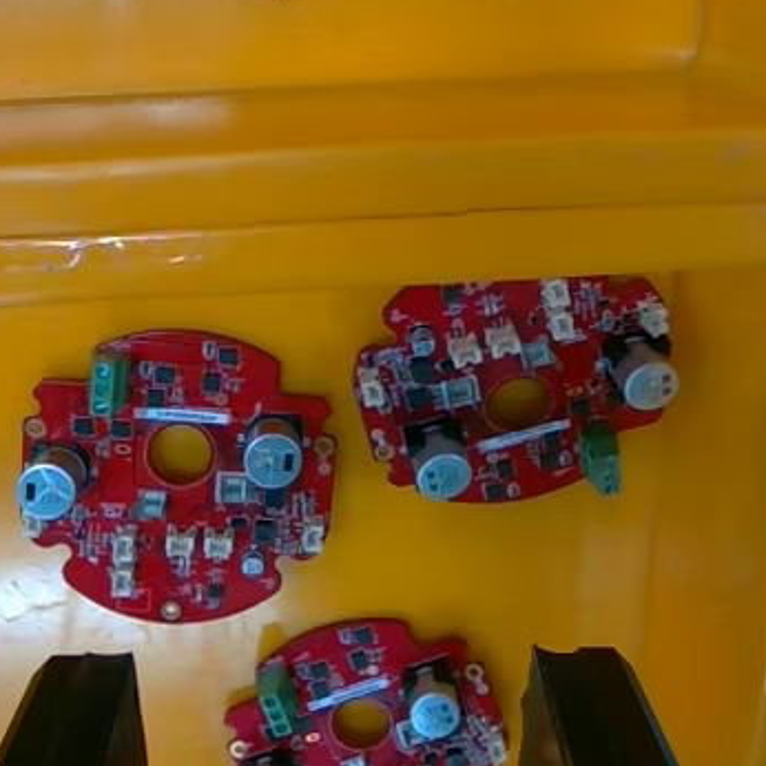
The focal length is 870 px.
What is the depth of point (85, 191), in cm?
17.5
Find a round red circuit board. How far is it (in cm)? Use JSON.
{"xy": [122, 534], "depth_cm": 25.7}
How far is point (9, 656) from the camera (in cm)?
28.5
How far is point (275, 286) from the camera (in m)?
0.182
